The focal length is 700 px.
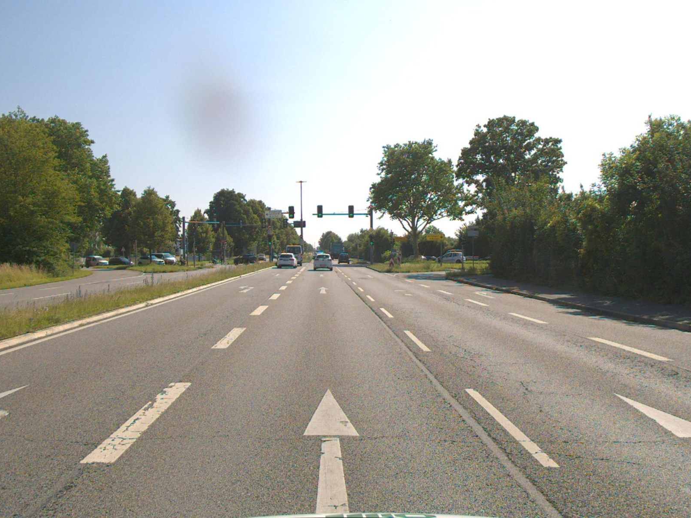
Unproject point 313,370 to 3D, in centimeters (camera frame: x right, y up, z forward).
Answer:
(-43, -140, 924)

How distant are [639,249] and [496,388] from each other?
61.9ft

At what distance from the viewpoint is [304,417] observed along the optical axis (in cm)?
661

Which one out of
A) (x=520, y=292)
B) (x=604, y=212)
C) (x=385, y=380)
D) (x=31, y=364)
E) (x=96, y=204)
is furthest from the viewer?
(x=96, y=204)

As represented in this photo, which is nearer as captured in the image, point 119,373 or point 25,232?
point 119,373

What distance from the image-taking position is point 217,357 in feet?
33.6

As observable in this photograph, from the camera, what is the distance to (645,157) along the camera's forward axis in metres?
24.0

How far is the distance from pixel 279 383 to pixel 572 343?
21.9 ft

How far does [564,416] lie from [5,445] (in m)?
5.03

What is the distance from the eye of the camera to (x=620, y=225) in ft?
88.6

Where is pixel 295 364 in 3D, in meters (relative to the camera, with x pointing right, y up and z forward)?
(-0.69, -1.40, 9.67)

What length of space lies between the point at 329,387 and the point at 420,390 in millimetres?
1048

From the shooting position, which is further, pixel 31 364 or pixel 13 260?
pixel 13 260

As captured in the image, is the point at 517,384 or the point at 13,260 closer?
the point at 517,384

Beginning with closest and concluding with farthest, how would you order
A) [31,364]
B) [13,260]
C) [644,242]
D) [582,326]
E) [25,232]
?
1. [31,364]
2. [582,326]
3. [644,242]
4. [13,260]
5. [25,232]

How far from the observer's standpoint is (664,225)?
74.2ft

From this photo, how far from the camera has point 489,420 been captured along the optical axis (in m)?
6.70

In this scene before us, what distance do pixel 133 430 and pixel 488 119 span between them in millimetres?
52869

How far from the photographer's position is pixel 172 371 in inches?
354

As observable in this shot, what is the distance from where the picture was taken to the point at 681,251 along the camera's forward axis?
71.6 feet

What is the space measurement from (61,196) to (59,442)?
53889 mm

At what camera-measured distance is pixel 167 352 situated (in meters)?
10.7

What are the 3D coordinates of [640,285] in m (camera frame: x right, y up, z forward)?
(10.20, -0.89, 24.17)
